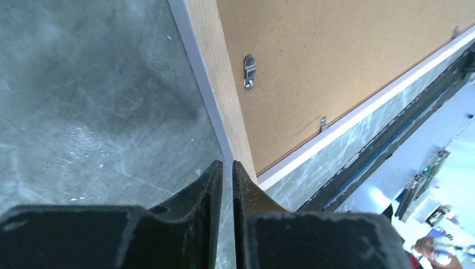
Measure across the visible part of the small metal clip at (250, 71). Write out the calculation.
Actual span ≈ 2.3 cm
Opposite edges: (250, 55), (250, 89)
Span in the image = 89 − 55 = 34 px
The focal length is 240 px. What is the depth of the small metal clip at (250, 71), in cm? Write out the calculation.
Depth = focal length × actual span / span in the image = 240 × 2.3 / 34 = 16.2 cm
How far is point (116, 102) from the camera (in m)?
0.13
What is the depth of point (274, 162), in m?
0.24
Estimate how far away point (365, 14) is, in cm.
19.4
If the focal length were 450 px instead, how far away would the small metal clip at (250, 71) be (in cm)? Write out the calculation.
Depth = focal length × actual span / span in the image = 450 × 2.3 / 34 = 30.4 cm
